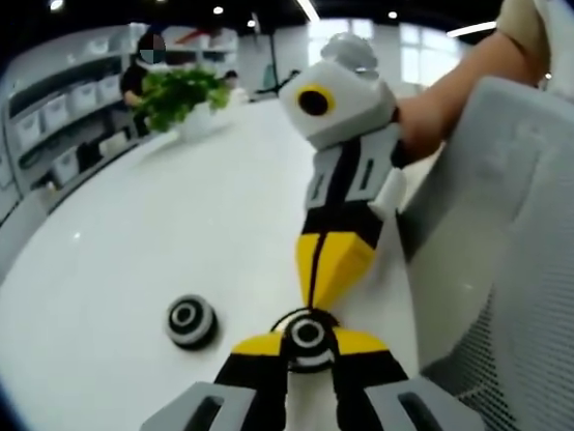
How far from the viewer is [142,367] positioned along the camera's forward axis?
11.7 cm

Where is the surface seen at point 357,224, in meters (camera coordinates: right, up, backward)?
(0.040, -0.005, -0.121)

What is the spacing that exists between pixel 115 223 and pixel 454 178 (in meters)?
0.50

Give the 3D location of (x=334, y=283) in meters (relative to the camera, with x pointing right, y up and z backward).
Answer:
(0.027, -0.039, -0.119)

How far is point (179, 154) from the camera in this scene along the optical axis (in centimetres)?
58.6

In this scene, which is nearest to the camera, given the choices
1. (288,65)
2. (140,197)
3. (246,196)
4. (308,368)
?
(308,368)

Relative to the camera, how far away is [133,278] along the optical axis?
200 millimetres

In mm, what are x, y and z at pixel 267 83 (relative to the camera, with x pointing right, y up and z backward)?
(-197, 1218, -1766)

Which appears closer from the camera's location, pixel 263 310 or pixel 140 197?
pixel 263 310

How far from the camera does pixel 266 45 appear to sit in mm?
3753

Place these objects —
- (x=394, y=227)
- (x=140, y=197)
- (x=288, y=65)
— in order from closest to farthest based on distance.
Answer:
1. (x=394, y=227)
2. (x=140, y=197)
3. (x=288, y=65)

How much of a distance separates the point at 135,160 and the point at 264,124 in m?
0.54

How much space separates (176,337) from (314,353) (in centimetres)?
9.6

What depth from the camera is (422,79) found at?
3.59 meters

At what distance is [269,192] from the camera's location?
308 mm

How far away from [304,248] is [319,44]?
528.7cm

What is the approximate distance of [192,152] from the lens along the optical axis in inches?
22.40

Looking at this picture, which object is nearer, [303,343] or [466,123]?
[303,343]

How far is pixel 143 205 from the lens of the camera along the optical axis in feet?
1.13

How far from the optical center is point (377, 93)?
0.404 feet

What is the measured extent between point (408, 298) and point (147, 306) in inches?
9.21

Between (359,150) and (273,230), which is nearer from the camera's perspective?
(359,150)

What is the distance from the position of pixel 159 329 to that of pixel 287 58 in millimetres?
5335
